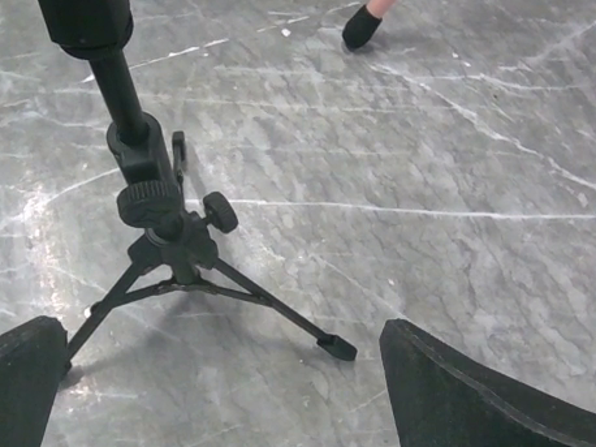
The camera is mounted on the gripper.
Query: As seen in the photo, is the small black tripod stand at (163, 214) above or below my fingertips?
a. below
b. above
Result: b. above
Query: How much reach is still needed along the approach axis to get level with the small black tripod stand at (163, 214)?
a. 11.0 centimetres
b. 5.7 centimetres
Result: b. 5.7 centimetres
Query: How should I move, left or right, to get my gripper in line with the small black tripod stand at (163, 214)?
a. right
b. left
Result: b. left
